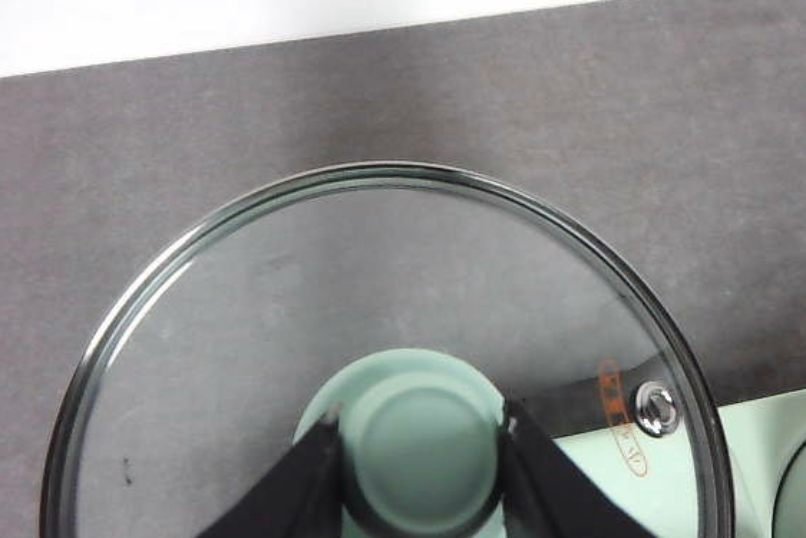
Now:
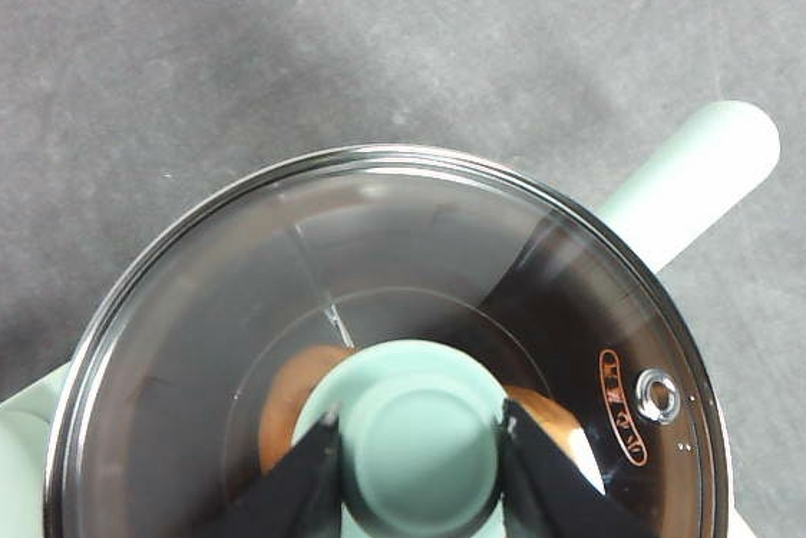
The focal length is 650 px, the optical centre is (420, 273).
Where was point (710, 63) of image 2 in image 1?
out of view
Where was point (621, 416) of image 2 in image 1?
moved
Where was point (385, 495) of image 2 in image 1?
moved
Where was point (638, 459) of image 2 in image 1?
moved
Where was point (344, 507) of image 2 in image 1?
moved
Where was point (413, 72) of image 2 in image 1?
out of view
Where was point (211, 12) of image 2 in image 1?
[777, 189]
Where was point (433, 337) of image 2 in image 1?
out of view
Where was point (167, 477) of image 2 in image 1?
out of view
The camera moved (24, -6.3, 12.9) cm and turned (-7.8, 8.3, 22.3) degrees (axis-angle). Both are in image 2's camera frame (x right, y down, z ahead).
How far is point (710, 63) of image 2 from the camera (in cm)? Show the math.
In image 1: out of view, so can't triangulate
Depth ≈ 35.9 cm
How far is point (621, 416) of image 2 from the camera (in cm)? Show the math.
In image 1: it moved, so can't triangulate
Depth ≈ 17.3 cm
